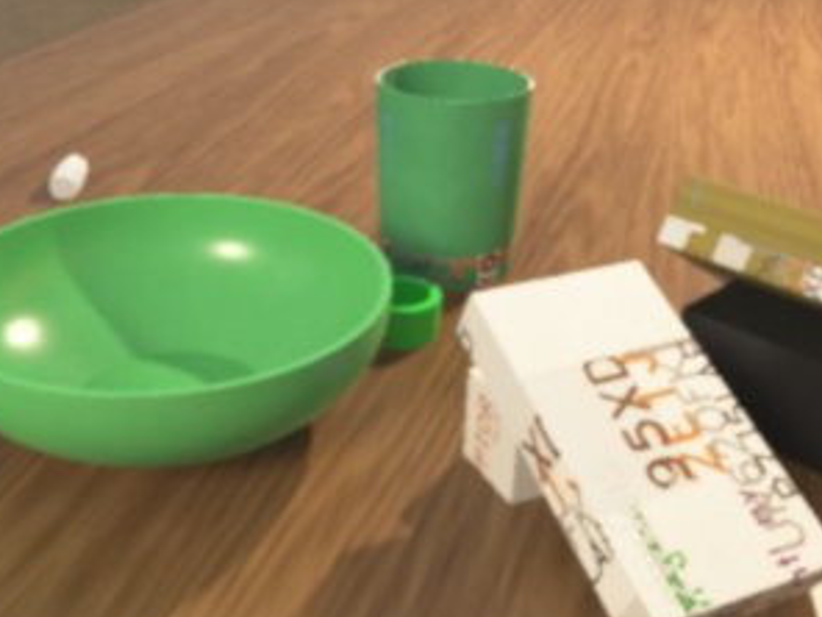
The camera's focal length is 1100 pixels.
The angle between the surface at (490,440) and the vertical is 0 deg.
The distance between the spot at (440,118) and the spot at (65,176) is 22.9 centimetres.
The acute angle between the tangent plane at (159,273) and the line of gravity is 43 deg.
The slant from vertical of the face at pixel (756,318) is 89 deg.
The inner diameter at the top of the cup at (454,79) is 6.7 centimetres.
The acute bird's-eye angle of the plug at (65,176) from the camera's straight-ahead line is 6 deg.
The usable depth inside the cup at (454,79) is 8.3 centimetres.
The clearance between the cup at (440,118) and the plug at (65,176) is 17.4 centimetres.
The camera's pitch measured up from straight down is 63 deg.
